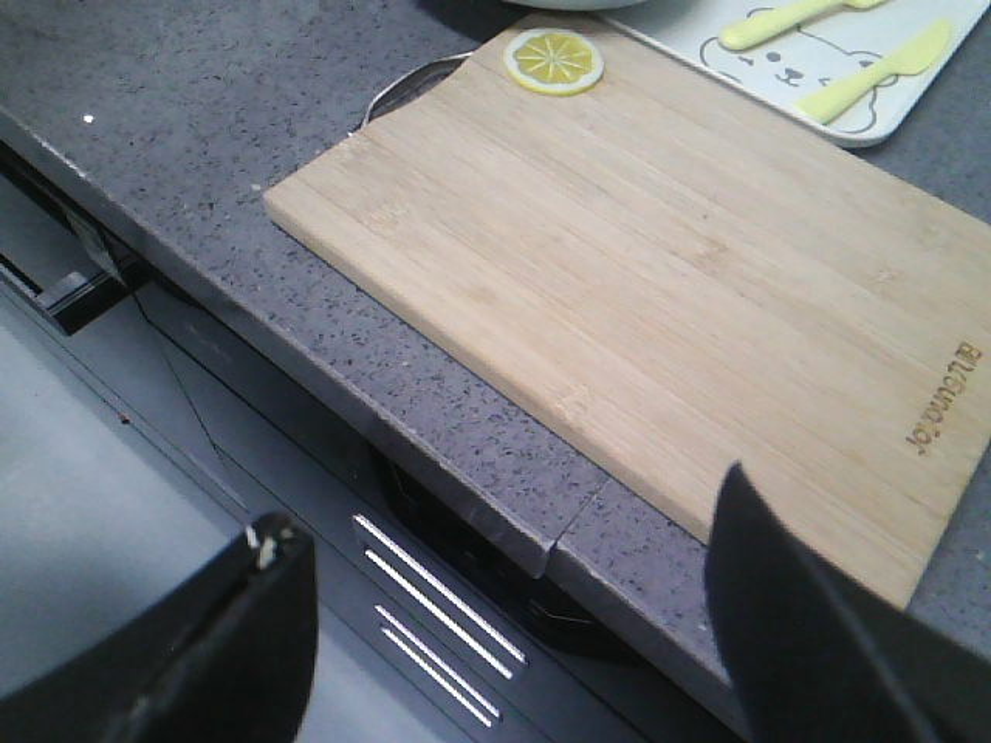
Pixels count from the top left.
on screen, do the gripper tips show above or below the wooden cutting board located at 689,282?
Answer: below
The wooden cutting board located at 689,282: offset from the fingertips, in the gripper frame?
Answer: right 89 millimeters, down 24 millimeters, forward 253 millimeters
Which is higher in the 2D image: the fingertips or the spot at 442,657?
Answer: the fingertips
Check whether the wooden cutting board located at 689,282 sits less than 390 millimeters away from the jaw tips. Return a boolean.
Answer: true
